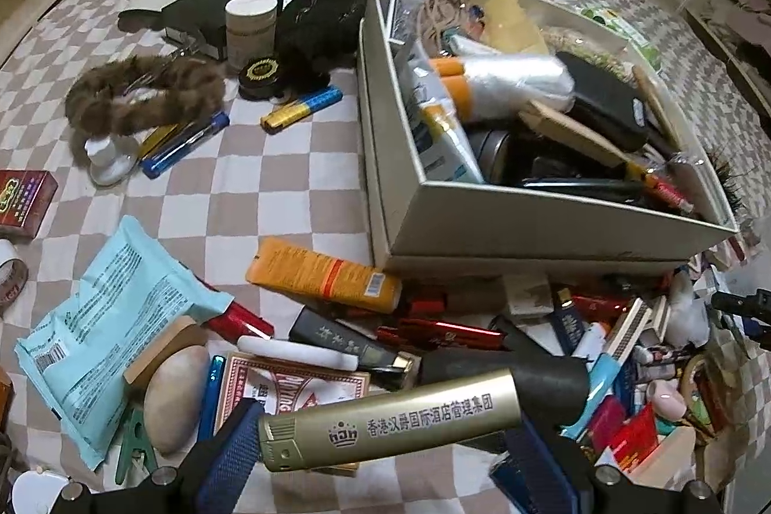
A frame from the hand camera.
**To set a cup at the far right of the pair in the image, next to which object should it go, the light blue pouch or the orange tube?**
The orange tube

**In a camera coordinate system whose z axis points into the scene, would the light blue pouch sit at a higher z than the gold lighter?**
Yes

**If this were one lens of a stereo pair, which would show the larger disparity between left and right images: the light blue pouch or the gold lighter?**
The gold lighter

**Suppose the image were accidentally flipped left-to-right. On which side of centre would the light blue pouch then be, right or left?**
Right

